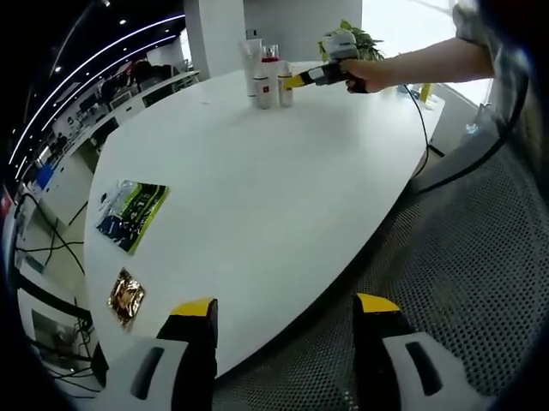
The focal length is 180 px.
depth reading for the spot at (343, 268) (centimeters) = 16.0
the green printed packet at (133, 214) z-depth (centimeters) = 20.8
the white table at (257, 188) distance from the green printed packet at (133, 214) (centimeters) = 20.1
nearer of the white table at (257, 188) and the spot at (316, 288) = spot at (316, 288)
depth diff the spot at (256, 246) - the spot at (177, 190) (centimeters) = -5.3
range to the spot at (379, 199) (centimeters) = 20.5
